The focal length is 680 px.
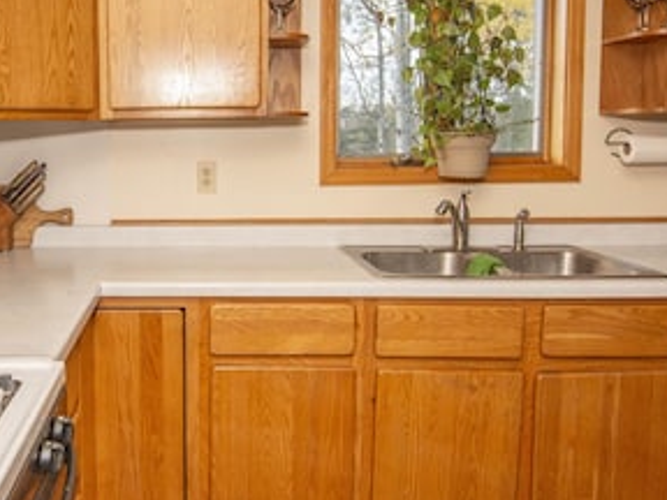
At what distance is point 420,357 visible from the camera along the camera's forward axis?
202 cm

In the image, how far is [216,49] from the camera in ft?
6.74

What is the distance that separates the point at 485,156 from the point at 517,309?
1.83 feet

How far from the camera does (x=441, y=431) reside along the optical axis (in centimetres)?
206

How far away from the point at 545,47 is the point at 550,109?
0.22m

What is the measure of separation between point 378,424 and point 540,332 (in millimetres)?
513

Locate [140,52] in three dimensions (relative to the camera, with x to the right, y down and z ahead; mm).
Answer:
(-599, -614, 2007)

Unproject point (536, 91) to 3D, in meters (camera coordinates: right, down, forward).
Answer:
(0.70, -0.58, 2.67)

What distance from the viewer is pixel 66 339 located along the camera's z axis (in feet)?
4.22

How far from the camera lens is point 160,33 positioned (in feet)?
6.61

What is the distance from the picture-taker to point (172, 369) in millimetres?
1891

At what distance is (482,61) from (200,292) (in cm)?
120

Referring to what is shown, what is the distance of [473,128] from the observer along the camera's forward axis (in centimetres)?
233

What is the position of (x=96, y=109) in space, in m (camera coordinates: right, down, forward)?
(-0.74, -0.44, 2.00)

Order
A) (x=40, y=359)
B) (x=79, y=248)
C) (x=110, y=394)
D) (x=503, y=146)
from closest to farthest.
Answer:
(x=40, y=359)
(x=110, y=394)
(x=79, y=248)
(x=503, y=146)

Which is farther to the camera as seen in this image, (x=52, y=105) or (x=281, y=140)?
(x=281, y=140)

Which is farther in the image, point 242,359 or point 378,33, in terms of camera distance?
point 378,33

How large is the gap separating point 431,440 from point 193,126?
4.15 ft

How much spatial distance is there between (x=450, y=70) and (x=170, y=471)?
149 centimetres

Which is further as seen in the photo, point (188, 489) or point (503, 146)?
point (503, 146)

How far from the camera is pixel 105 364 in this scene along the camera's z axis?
1834mm

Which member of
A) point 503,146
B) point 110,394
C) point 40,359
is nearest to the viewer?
point 40,359

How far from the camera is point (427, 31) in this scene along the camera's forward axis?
7.38 ft
